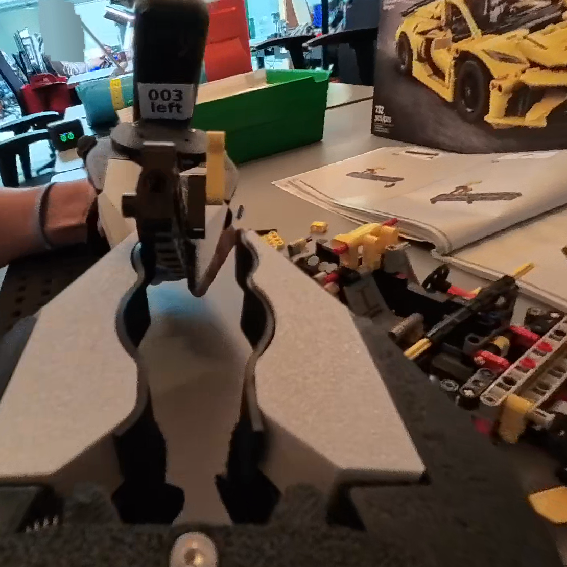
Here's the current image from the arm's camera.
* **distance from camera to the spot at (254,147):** 0.64 m.
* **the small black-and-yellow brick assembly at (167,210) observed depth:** 0.12 m.
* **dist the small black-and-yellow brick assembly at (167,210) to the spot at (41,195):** 0.33 m.
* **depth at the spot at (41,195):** 0.37 m.
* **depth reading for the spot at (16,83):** 2.66 m.
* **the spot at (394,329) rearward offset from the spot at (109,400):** 0.18 m.
